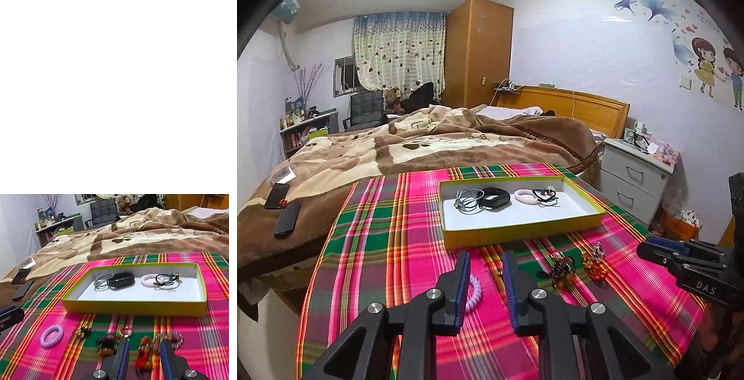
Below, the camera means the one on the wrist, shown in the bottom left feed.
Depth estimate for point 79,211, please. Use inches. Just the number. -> 101.2
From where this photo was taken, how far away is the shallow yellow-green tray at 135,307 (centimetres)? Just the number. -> 26.0
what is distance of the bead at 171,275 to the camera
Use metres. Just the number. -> 0.340
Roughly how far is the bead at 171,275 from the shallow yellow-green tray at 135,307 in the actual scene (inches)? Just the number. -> 5.5
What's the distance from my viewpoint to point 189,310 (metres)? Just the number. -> 0.225
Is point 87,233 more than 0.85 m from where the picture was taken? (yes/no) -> yes
